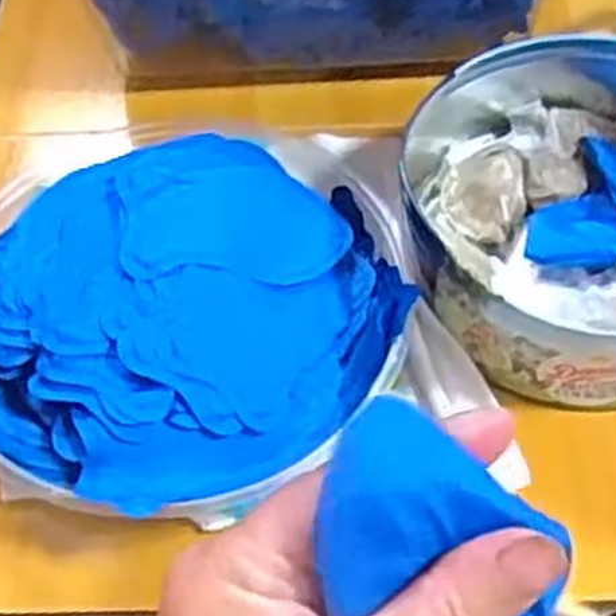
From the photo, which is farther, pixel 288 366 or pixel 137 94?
pixel 137 94

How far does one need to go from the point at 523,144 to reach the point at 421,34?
0.097m

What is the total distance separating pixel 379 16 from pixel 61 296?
252 millimetres

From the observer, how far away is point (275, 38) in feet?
1.999

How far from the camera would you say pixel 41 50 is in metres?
0.671

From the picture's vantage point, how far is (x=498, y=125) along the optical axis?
0.589m

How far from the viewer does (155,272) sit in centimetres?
49.2

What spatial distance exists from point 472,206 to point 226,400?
6.92 inches

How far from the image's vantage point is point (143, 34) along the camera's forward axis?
24.09 inches

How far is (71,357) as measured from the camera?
474mm

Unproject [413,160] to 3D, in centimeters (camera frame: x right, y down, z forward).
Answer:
(6.1, -8.4, 58.3)

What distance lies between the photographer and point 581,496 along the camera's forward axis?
0.483 metres

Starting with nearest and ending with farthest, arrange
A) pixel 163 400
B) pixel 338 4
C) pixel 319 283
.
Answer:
pixel 163 400
pixel 319 283
pixel 338 4

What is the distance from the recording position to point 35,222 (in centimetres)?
51.7

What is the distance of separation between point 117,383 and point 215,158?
136mm

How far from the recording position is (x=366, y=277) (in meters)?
0.537

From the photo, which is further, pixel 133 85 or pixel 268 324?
pixel 133 85

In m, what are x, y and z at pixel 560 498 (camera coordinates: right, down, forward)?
(0.122, 0.092, 0.485)

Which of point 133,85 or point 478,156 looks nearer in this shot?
point 478,156

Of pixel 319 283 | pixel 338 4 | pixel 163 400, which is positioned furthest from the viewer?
pixel 338 4

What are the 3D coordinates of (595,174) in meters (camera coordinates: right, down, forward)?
(0.159, -0.074, 0.560)

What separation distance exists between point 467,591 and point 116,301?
0.958 ft

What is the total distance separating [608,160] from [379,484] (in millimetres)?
372
